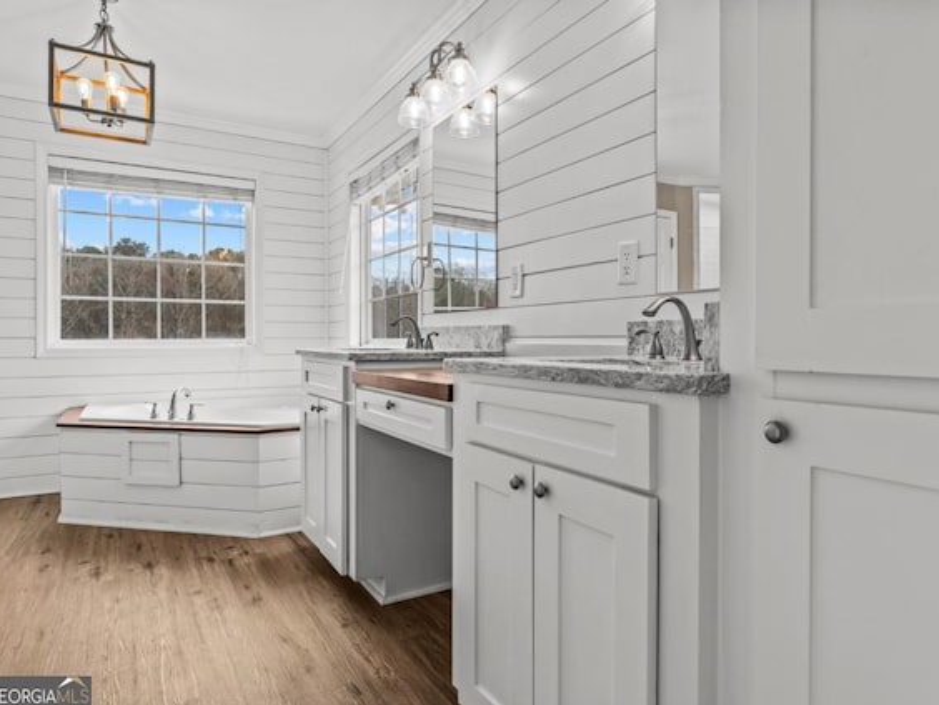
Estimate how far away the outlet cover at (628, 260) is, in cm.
192.3
